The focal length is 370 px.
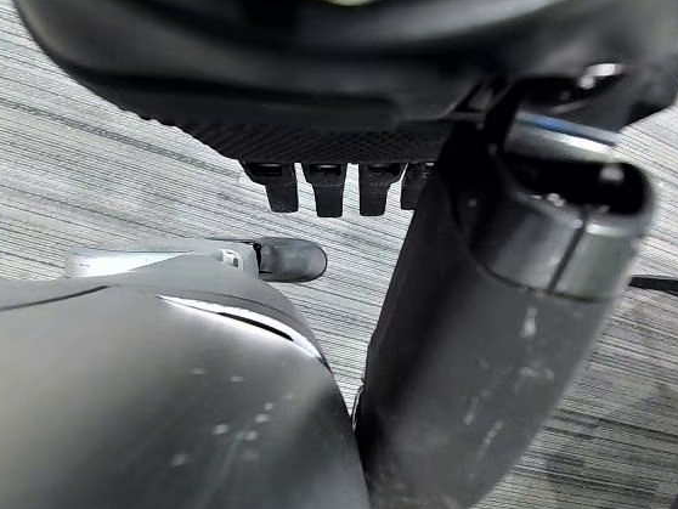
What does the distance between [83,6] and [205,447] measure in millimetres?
68

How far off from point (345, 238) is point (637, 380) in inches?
25.07

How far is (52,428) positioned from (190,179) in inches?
21.43

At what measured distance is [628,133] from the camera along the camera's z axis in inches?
26.17

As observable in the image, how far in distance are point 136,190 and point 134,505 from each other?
572 millimetres

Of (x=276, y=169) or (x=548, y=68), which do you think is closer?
(x=548, y=68)

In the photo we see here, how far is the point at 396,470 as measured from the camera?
0.250 ft

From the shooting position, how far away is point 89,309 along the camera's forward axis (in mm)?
92

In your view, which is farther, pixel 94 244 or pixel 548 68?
pixel 94 244

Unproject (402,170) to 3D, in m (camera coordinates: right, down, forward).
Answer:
(0.023, -0.029, 0.132)

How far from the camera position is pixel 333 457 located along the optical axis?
7.8cm

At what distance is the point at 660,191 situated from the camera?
67.9cm

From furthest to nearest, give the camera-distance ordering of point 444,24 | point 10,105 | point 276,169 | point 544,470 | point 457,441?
point 544,470, point 10,105, point 276,169, point 457,441, point 444,24

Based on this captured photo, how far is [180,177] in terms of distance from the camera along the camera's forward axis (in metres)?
0.56

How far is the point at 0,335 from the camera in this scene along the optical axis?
0.249 feet

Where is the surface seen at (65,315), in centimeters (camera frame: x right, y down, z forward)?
(-6.3, 1.4, 8.8)

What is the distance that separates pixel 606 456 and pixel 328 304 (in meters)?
0.63

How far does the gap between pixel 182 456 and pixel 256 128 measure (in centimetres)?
6.3

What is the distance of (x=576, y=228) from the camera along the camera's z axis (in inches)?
1.84

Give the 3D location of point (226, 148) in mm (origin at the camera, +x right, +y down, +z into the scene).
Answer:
(-26, -24, 88)

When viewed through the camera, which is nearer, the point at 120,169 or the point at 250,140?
the point at 250,140

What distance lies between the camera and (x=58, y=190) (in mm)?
536

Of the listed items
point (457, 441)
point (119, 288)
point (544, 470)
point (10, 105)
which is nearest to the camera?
point (457, 441)
